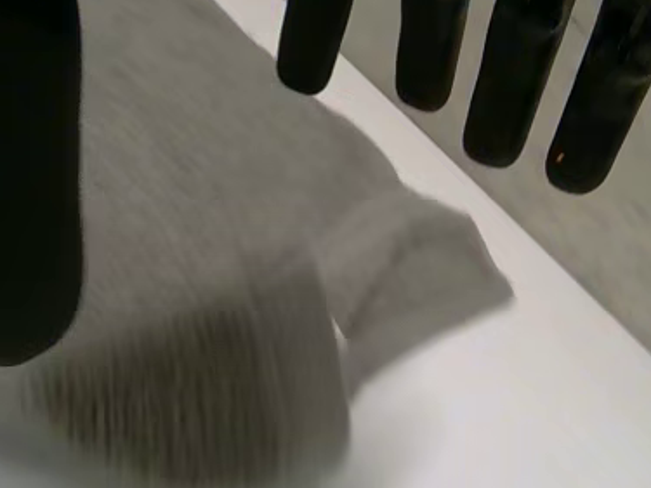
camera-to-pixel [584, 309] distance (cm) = 59.5
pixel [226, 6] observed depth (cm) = 65.6
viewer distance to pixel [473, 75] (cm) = 68.0
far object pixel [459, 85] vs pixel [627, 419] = pixel [459, 85]
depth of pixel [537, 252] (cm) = 63.5
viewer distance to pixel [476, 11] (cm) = 66.9
